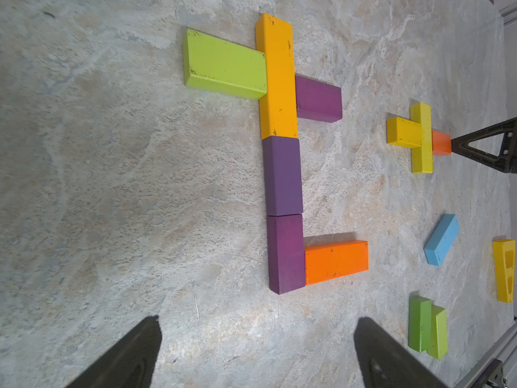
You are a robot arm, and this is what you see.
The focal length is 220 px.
For my lab report, what is the width of the purple crossbar block at (282, 164)? Roughly is fine. Say it as you would aloud. -> Three centimetres.
The purple crossbar block at (282, 164) or the orange foot block at (338, 259), farther from camera? -> The orange foot block.
